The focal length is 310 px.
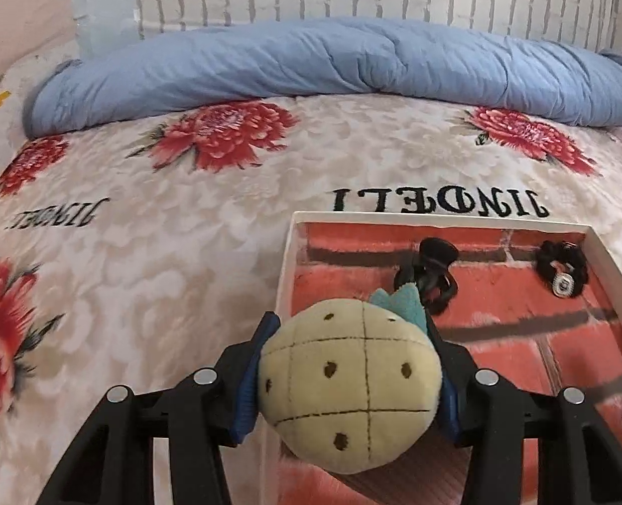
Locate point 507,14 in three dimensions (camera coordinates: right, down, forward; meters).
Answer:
(0.656, -0.833, 0.668)

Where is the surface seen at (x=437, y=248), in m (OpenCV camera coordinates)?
(0.094, -0.003, 0.220)

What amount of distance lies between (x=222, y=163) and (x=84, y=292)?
0.245 m

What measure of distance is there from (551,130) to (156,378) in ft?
2.594

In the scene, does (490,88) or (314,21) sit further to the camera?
(314,21)

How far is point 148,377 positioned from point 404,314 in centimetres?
19.6

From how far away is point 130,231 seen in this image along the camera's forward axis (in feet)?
1.018

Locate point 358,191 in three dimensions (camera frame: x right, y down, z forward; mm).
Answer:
(52, -68, 339)

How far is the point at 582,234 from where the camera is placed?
0.249 meters

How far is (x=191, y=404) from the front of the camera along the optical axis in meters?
0.068

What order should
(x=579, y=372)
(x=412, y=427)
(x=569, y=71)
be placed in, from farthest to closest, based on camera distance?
1. (x=569, y=71)
2. (x=579, y=372)
3. (x=412, y=427)

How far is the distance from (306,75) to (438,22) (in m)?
0.623

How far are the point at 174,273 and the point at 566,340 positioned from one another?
352 mm

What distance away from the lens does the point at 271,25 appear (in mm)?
570

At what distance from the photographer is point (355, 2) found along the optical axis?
73.0 centimetres

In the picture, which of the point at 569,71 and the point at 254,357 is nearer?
the point at 254,357

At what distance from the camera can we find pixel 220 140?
444 mm

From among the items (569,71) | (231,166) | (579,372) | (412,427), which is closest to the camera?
(412,427)

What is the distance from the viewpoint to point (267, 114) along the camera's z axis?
1.681ft

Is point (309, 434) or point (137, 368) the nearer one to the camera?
point (309, 434)

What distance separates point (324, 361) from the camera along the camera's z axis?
0.077 metres

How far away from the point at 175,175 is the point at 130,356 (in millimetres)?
258

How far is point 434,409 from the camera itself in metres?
0.070
